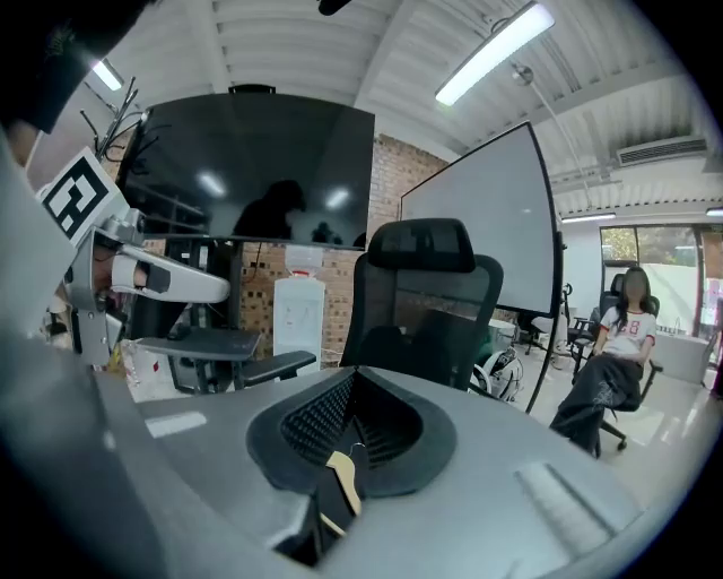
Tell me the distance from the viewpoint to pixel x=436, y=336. 46.3 centimeters
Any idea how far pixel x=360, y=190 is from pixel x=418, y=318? 52.7 centimeters
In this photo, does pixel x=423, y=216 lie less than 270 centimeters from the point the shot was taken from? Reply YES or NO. YES
